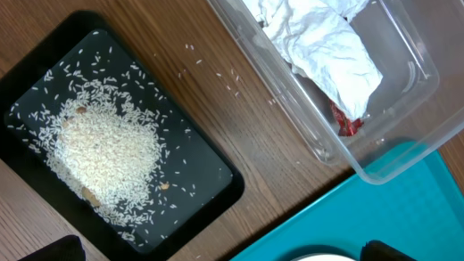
Can I get the width of the black tray at (x=208, y=172), in m? A rough figure will do. Reply in plain English.
I'd estimate 0.19 m.
What is the maximum extent of the black tray at (x=208, y=172), in m? A rough figure will do. Reply in plain English.
Probably 0.28 m.
distance the black tray at (x=208, y=172) and the red wrapper at (x=349, y=126)
Measure in m. A rough figure will do. Reply in plain English.
Roughly 0.18 m in a straight line.
